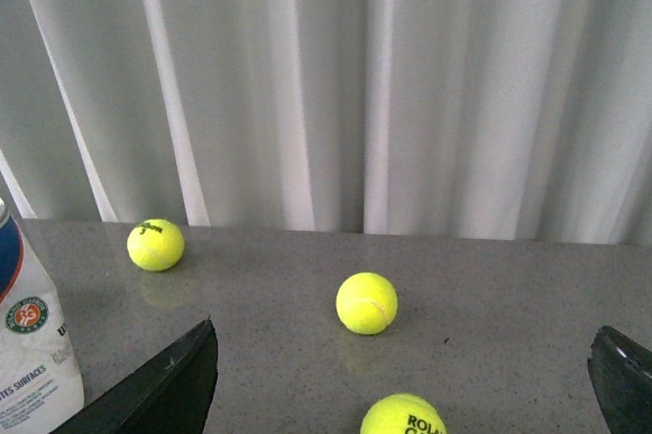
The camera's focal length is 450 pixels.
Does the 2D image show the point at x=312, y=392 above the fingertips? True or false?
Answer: false
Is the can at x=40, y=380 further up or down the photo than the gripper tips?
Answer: down
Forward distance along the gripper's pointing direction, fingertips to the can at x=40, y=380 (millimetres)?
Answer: about 160 millimetres
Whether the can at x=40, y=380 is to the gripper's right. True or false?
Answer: false
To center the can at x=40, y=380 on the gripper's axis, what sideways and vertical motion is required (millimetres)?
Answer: left 252 millimetres; down 196 millimetres
